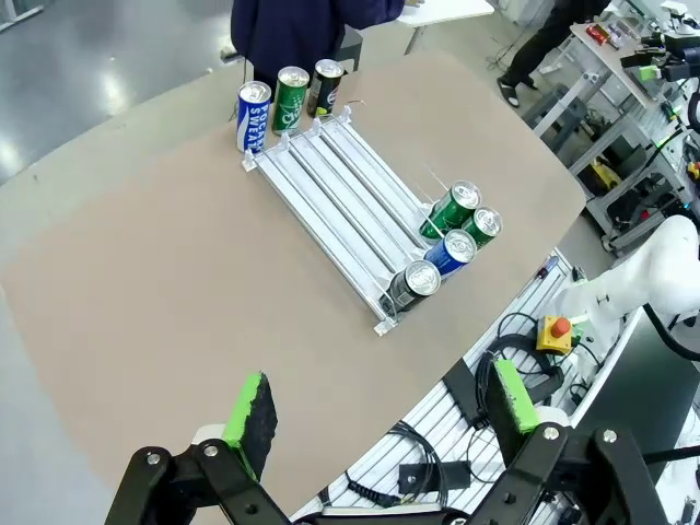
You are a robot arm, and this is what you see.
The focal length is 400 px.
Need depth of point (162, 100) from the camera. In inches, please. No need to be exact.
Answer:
69 in
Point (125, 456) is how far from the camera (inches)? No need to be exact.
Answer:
18 in
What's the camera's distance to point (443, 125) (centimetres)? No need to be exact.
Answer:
84 cm
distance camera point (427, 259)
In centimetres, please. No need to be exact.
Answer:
55 cm
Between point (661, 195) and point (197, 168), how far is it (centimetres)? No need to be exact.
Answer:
266 cm
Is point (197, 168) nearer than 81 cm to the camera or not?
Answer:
Yes
